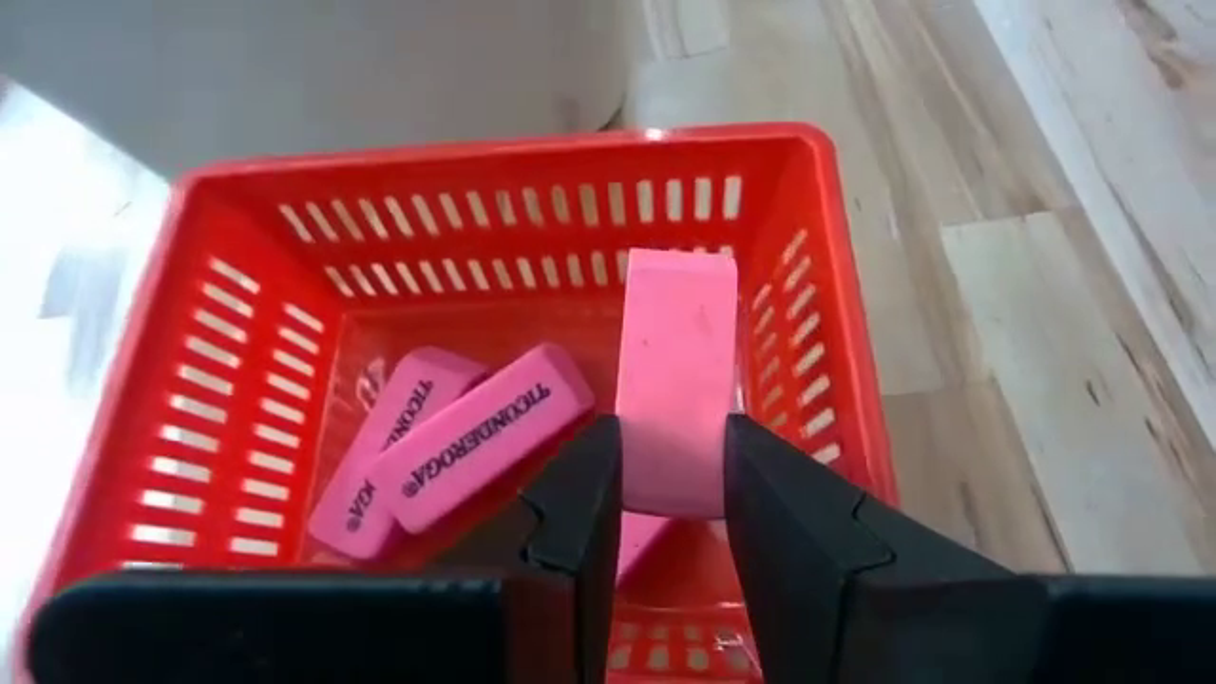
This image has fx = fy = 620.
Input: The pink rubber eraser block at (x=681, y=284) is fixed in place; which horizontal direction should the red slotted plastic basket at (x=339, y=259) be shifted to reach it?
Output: right
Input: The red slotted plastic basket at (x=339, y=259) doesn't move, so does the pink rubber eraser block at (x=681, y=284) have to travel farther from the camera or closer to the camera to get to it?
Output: farther
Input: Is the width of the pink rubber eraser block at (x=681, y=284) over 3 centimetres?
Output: No.
